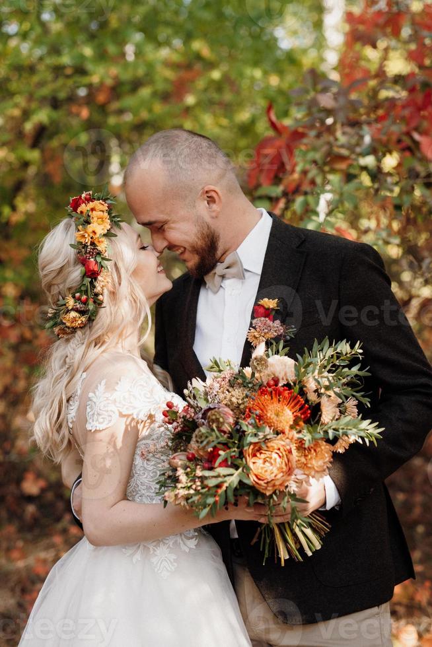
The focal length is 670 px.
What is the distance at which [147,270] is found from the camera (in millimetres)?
2812

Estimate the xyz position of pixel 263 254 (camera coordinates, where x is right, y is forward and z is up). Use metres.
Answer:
(0.20, 2.79, 0.29)

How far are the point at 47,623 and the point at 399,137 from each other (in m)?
2.92

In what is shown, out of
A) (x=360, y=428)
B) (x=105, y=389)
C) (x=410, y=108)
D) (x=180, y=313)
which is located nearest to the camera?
(x=360, y=428)

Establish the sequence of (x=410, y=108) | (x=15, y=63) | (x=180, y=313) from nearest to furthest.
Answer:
(x=180, y=313)
(x=410, y=108)
(x=15, y=63)

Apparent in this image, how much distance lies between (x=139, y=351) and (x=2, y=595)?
353cm

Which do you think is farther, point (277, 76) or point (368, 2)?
point (277, 76)

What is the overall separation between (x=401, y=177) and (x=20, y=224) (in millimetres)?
4842

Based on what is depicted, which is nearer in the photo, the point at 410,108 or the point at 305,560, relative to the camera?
the point at 305,560

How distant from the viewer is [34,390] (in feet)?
10.3

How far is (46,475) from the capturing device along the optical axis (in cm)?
720

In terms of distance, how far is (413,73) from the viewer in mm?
3727

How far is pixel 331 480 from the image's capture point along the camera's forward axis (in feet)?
7.52

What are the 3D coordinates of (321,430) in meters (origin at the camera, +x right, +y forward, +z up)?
(0.31, 1.94, -0.31)

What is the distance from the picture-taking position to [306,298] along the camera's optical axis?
102 inches

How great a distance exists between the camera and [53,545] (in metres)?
6.27

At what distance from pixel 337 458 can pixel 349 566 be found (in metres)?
0.41

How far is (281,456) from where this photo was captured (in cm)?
180

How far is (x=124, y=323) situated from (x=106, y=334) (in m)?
0.09

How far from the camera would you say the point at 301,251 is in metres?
2.67

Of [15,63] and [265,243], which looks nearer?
[265,243]

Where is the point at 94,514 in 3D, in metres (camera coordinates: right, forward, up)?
(-0.41, 2.27, -0.65)

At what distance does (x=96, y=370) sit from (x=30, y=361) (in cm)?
442
